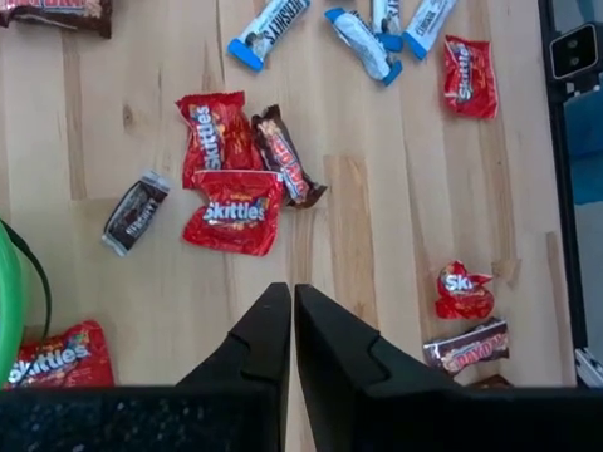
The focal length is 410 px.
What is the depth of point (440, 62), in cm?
41.3
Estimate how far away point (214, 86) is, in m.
0.356
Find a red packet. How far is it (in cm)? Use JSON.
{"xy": [471, 93], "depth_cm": 40.6}
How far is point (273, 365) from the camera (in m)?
0.063
